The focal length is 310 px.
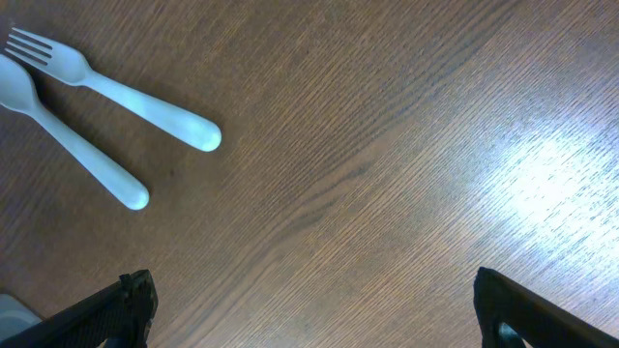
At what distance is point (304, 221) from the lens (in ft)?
0.785

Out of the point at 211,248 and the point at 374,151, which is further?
the point at 211,248

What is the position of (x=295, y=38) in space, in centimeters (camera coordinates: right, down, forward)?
(-0.8, -9.3, 21.6)

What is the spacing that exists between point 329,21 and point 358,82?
0.045 meters

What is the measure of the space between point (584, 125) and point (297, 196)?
20.5cm

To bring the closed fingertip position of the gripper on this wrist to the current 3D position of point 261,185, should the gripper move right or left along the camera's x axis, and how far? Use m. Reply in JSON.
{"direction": "left", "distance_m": 0.034}

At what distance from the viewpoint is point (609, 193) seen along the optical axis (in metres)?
0.220

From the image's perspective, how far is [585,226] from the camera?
0.225 meters

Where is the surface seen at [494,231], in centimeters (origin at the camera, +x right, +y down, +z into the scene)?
(13.9, 4.3, 23.0)

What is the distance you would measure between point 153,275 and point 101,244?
1.97 inches

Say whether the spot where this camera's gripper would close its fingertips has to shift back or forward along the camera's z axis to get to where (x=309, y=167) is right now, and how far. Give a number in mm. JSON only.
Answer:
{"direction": "forward", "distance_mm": 137}

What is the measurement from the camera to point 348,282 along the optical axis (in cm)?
24.6

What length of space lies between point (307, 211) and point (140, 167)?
0.132 meters

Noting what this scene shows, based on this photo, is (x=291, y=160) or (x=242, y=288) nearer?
(x=291, y=160)

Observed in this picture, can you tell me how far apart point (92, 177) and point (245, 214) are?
0.409 feet

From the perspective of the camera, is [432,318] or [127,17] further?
[432,318]

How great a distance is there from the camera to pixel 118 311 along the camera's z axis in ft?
0.255

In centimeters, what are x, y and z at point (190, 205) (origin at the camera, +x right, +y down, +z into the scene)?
(-9.1, 2.5, 24.4)

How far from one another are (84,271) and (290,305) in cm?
17.5

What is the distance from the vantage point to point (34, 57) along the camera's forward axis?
0.225m

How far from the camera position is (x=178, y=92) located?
228 millimetres

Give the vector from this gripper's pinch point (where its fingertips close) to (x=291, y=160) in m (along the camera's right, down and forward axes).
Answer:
(-0.011, -0.044, 0.137)

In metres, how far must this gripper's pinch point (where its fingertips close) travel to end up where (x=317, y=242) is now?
0.148

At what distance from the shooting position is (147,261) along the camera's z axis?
10.04 inches

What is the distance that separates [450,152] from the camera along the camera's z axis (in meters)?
0.222
